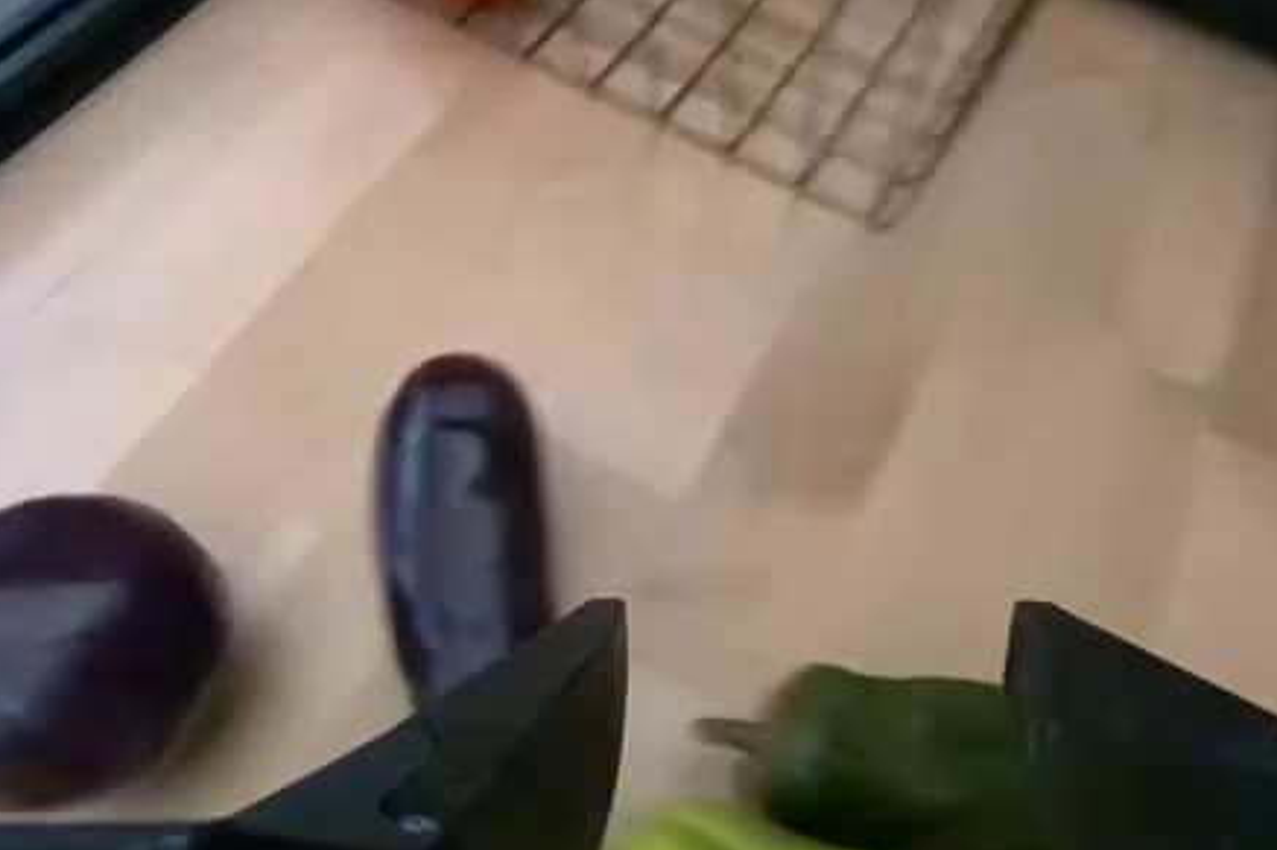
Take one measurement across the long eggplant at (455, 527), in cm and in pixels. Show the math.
Real span: about 3.9 cm
Edges: (379, 534), (545, 521)
Apparent span = sqrt((545 - 379)^2 + (534 - 521)^2) = 167 px
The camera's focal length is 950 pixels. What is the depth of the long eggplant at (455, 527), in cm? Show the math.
Depth = focal length * real span / apparent span = 950 * 3.9 / 167 = 22.2 cm
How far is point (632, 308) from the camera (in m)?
0.30
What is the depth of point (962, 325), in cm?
32.0
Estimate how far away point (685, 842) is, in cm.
19.9
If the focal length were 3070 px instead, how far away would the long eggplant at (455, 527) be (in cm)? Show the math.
Depth = focal length * real span / apparent span = 3070 * 3.9 / 167 = 71.7 cm
